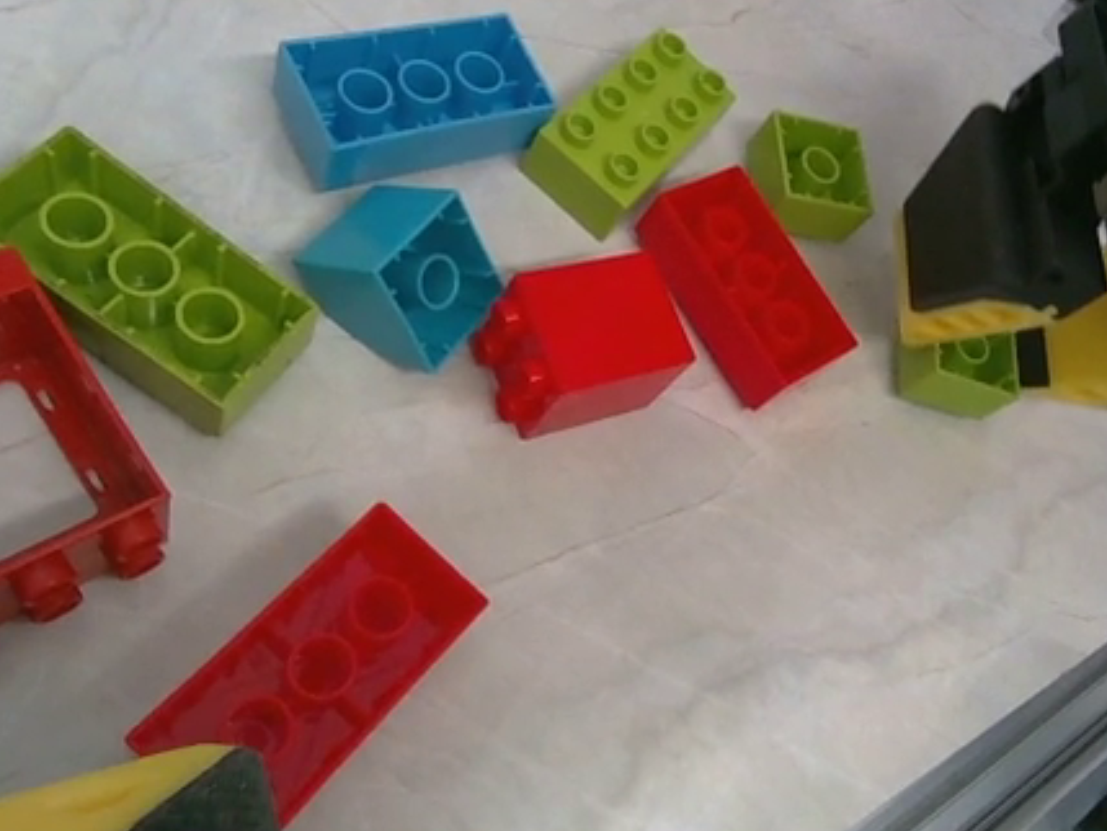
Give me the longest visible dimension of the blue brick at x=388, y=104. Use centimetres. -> 6.7 centimeters
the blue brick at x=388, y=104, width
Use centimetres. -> 3.6 centimeters
